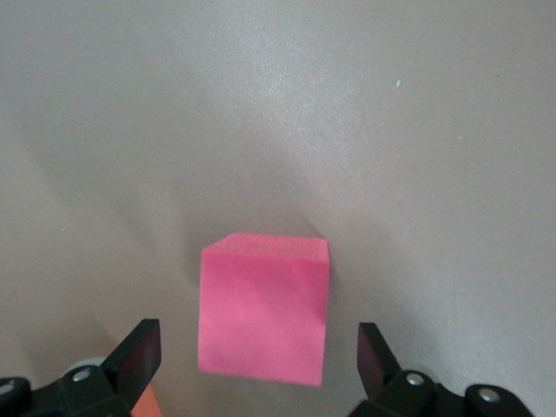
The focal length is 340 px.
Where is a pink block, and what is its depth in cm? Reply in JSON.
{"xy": [263, 281], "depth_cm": 15.4}
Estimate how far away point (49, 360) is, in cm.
23.6
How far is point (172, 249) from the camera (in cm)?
22.1
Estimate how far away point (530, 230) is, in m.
0.197
